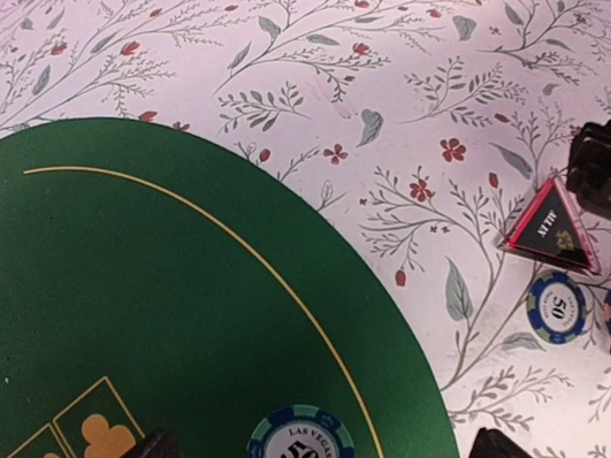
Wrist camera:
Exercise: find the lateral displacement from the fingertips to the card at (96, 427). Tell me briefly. About 11.2 centimetres to the left, I think.
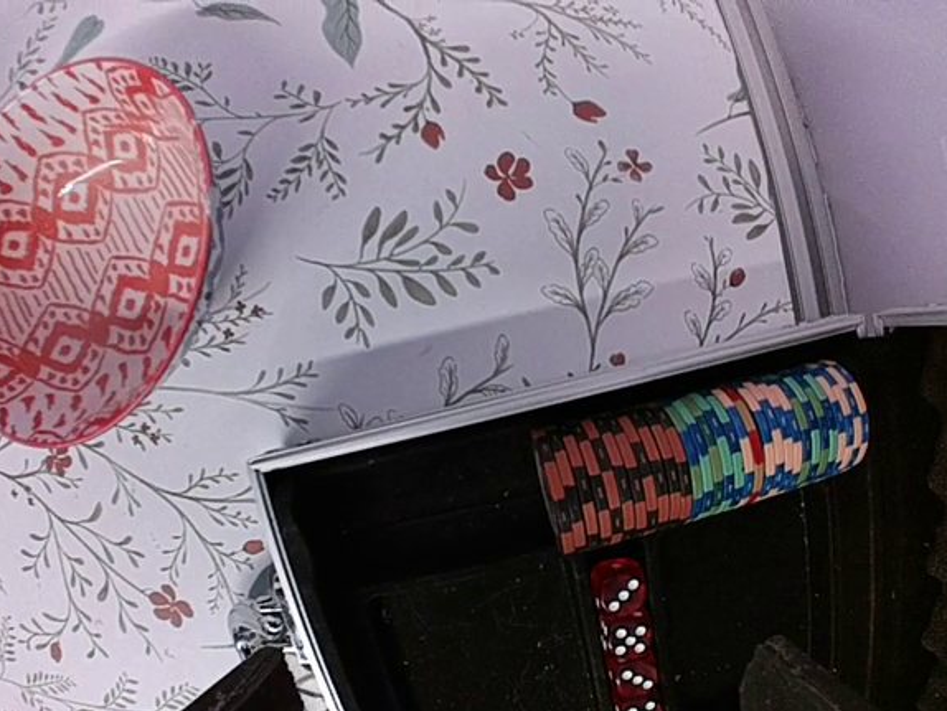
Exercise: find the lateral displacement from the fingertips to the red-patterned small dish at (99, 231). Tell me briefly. About 15.2 centimetres to the left, I think.
